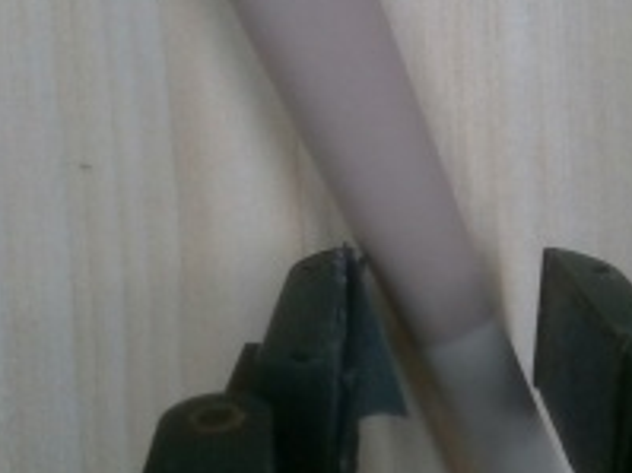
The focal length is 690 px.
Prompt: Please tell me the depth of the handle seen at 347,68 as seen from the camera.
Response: 9.2 cm

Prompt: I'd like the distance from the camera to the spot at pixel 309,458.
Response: 7.0 cm

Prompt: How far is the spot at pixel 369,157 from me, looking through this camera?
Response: 9.3 cm

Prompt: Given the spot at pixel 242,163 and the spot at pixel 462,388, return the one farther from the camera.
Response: the spot at pixel 242,163

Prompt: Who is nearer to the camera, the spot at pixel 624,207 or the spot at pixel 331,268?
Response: the spot at pixel 331,268

